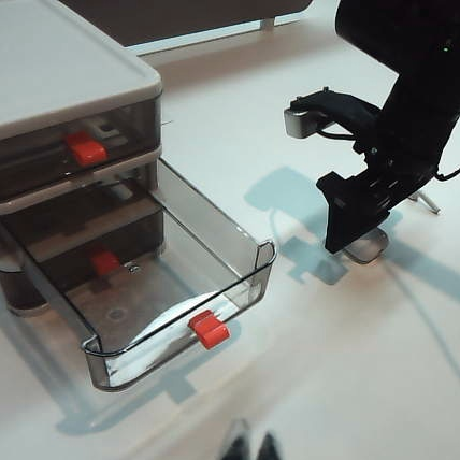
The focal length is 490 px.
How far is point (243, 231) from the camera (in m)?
0.33
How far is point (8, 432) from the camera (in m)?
0.30
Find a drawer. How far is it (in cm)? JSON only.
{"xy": [146, 276], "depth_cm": 40.5}
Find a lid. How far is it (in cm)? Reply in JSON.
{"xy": [31, 67], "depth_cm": 30.4}
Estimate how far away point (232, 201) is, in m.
0.49
